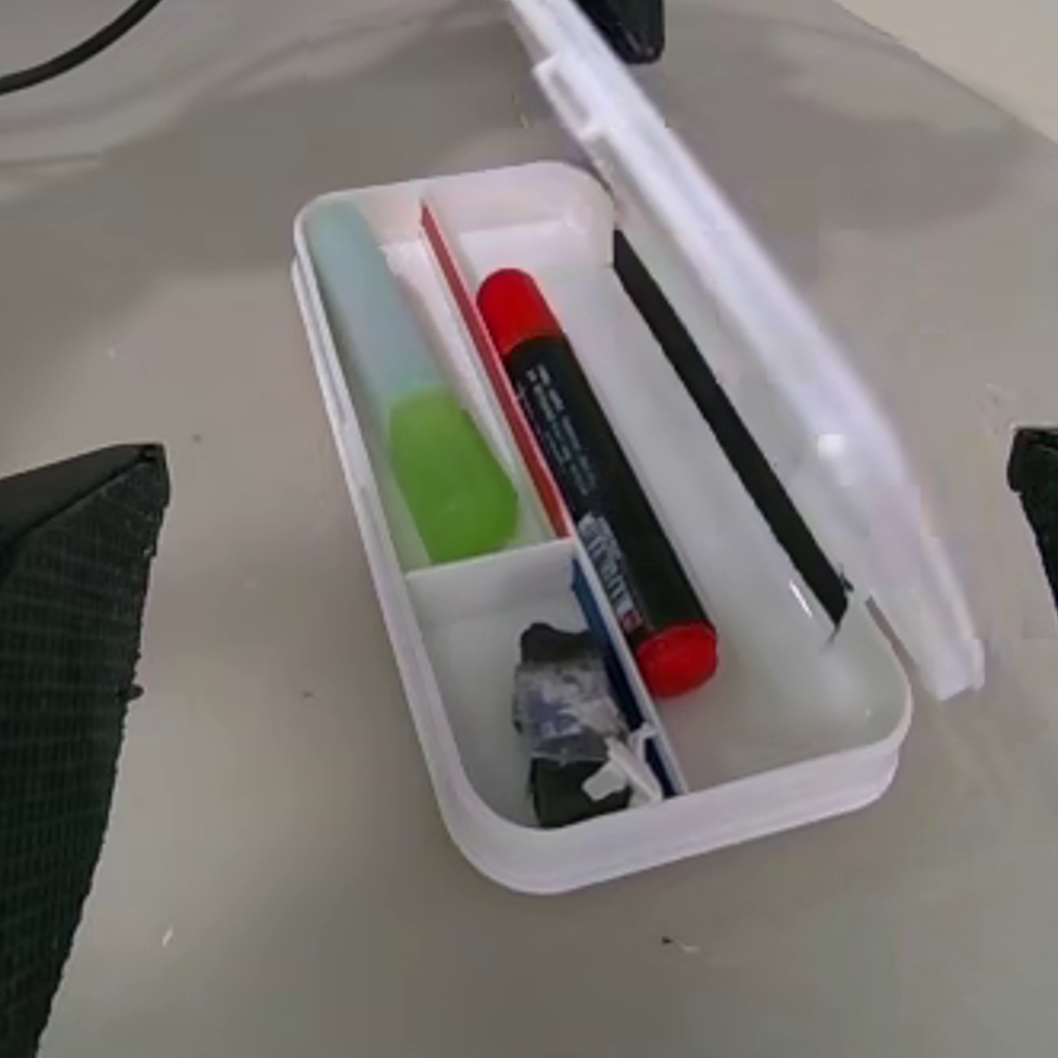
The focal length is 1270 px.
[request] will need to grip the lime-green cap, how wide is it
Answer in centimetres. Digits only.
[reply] 2.2
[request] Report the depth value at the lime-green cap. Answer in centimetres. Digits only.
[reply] 28.5
